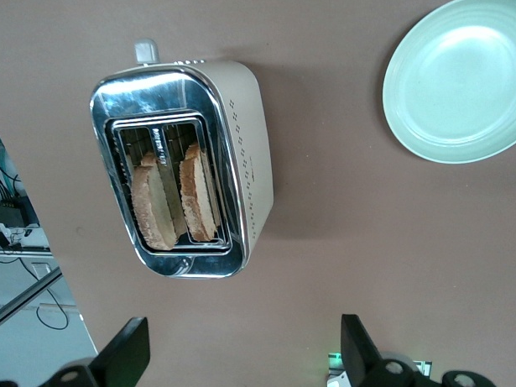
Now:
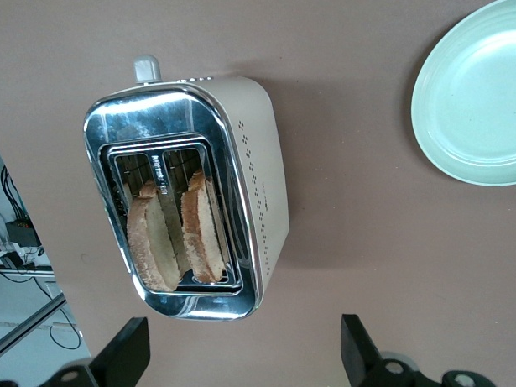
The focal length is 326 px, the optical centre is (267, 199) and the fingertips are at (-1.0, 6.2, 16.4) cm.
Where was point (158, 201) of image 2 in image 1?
[158, 169]
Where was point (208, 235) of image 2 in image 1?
[202, 199]
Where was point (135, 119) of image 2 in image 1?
[138, 96]
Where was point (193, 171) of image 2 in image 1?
[188, 144]
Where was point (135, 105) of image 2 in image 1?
[138, 83]
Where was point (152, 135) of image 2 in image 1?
[153, 110]
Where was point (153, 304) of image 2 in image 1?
[152, 264]
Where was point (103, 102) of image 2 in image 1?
[109, 80]
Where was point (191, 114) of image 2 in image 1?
[189, 92]
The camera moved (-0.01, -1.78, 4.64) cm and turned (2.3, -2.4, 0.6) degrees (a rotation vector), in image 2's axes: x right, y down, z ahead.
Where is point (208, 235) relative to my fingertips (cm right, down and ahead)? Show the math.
Same point in image 1: (202, 199)
Lens distortion: small
With the camera's turn undone = (202, 199) rotated by (-2.3, 2.4, -0.6) degrees = (216, 213)
Shift in y = 213 − 235 = -22 px
Pixels from centre = 213 − 199 = 14 px
Depth = (focal length × move down − pixels from centre × move ahead) / shift = (326 × (-1.78) − 14 × 4.64) / (-22) = (-580.28 − 64.96) / (-22) = -645.24 / (-22) = 29.3 cm
Right of the camera = (x − centre x) × depth / focal length = (208 − 267) × 29.3 / 326 = -5.3 cm
Down from the camera = (y − centre y) × depth / focal length = (235 − 199) × 29.3 / 326 = 3.2 cm
Offset = (right, down, depth) − fingertips = (-5.3, 3.2, 29.3) − (-1.0, 6.2, 16.4) = (-4.3, -3.0, 12.9) cm
Between the fingers? no
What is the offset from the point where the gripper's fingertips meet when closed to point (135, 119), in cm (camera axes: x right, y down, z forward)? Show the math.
Same point in image 1: (138, 96)
Lens distortion: small
With the camera's turn undone = (138, 96) rotated by (-2.3, 2.4, -0.6) degrees = (154, 113)
Shift in x = 154 − 135 = 19 px
Pixels from centre = 154 − 267 = -113 px
Depth = (focal length × move right − pixels from centre × move ahead) / shift = (326 × (-0.01) − (-113) × 4.64) / 19 = (-3.26 − (-524.32)) / 19 = 521.06 / 19 = 27.4 cm
Right of the camera = (x − centre x) × depth / focal length = (135 − 267) × 27.4 / 326 = -11.1 cm
Down from the camera = (y − centre y) × depth / focal length = (119 − 199) × 27.4 / 326 = -6.7 cm
Offset = (right, down, depth) − fingertips = (-11.1, -6.7, 27.4) − (-1.0, 6.2, 16.4) = (-10.1, -12.9, 11.0) cm
Between the fingers? no
